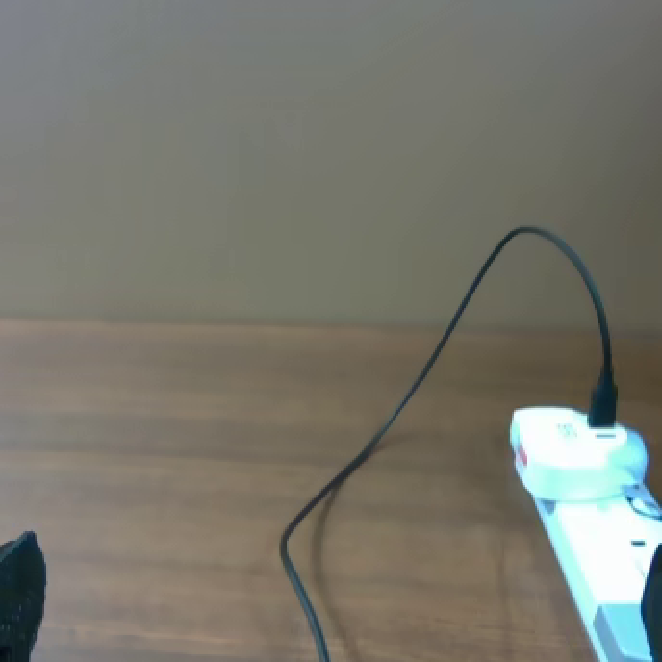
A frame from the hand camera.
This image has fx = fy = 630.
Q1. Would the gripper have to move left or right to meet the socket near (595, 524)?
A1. Right.

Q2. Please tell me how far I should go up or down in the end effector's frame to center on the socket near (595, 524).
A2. Down: 16 centimeters.

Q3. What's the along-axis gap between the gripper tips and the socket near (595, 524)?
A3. Around 19 centimeters.

